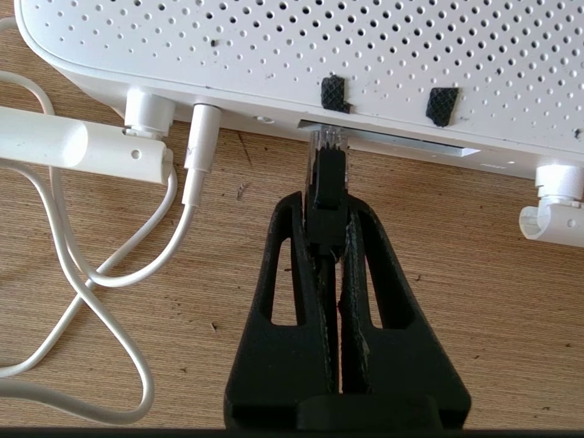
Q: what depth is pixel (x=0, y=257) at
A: 0.154m
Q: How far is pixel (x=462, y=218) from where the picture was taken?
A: 0.174m
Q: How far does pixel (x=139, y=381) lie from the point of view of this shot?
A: 0.158m
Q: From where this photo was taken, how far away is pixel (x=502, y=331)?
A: 0.175m
